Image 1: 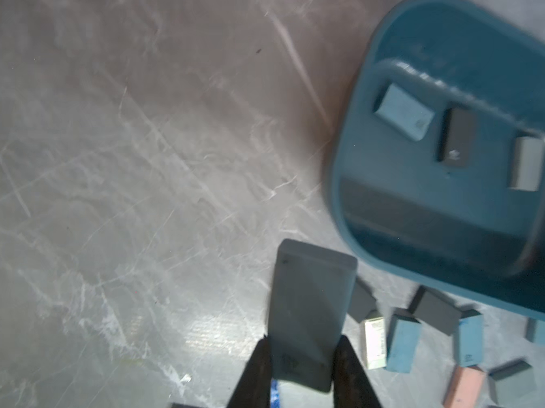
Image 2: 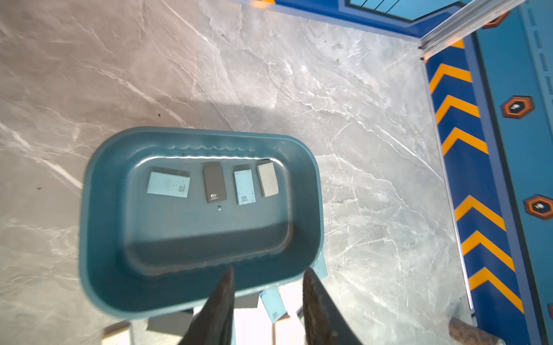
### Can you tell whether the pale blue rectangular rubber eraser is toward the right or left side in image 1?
Right

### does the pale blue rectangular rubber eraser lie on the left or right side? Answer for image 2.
Left

